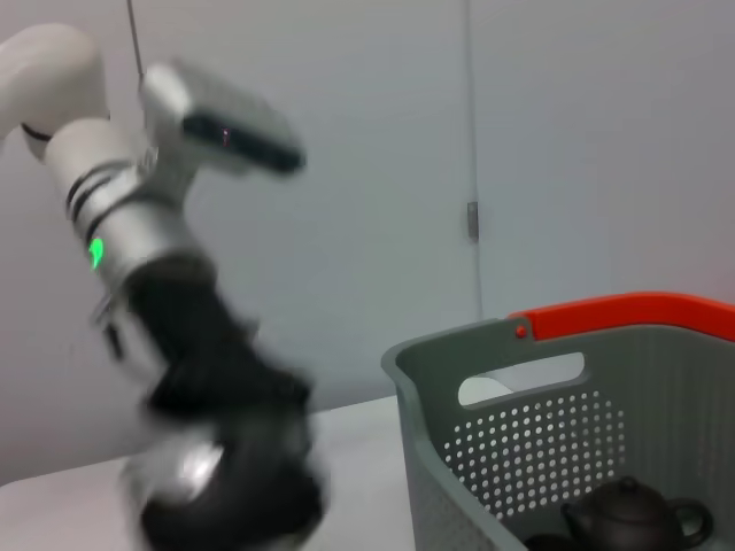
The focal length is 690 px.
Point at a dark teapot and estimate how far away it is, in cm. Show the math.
Pixel: (624, 515)
Edge pixels: (563, 514), (711, 514)
Size in the image = 711 - 563 = 148 px
Physical size ~ 11.5 cm
Depth = focal length * physical size / size in the image = 690 * 11.5 / 148 = 53.6 cm
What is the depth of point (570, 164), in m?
0.789
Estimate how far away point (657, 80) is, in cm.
75.7
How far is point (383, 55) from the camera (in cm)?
76.7
